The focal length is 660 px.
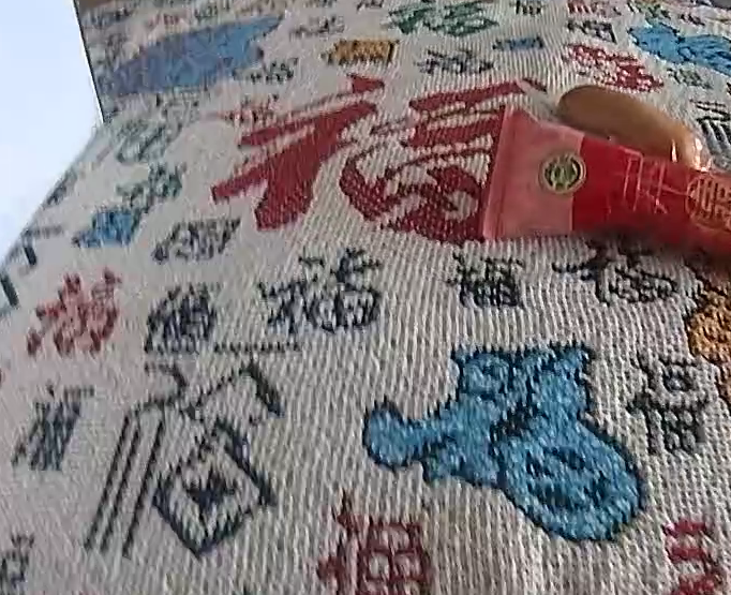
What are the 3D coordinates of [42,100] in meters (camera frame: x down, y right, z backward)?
(-0.079, -0.120, -0.218)

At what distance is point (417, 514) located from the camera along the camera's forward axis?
12.2 centimetres

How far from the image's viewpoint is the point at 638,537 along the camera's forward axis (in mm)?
114

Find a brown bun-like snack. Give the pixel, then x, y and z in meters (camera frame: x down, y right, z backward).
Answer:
[625, 120], at (-0.064, 0.084, -0.207)

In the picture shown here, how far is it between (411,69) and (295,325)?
6.37 inches

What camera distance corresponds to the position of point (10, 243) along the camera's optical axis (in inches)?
8.11

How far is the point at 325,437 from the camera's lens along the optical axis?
0.138 meters

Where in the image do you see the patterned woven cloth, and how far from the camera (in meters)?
(475, 485), 0.126 meters

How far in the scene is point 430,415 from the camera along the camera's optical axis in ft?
0.459

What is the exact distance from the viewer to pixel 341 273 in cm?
17.7

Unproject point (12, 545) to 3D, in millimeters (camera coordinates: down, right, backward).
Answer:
(48, -81, -125)

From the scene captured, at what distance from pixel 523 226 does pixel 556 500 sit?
82 mm

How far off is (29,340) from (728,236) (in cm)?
19.3

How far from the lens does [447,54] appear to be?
292 mm

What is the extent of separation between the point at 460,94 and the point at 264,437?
170mm

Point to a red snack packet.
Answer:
(689, 206)

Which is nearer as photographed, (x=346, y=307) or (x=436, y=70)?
(x=346, y=307)

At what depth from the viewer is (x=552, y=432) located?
134 mm

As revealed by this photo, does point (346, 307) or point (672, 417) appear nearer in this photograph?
point (672, 417)

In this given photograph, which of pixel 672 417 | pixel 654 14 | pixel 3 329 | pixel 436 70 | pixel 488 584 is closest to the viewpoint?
pixel 488 584
